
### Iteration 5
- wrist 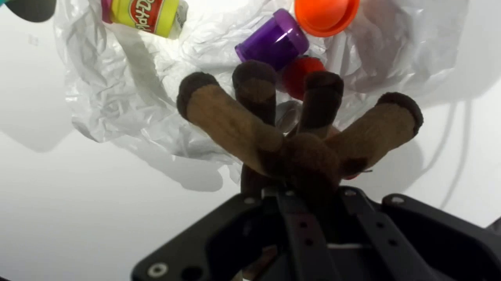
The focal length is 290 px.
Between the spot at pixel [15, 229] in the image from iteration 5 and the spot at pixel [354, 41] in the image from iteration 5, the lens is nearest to the spot at pixel [354, 41] in the image from iteration 5.

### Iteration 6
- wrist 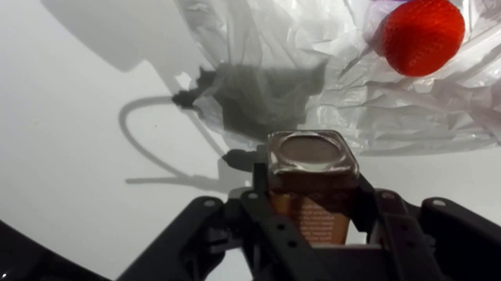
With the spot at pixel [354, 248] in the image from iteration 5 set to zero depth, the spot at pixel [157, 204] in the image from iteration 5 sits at 12.7in.
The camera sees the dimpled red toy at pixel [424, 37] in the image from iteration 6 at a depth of 6.3in.
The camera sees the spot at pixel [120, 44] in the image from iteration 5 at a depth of 9.9in.
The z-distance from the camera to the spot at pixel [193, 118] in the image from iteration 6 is 10.3in.
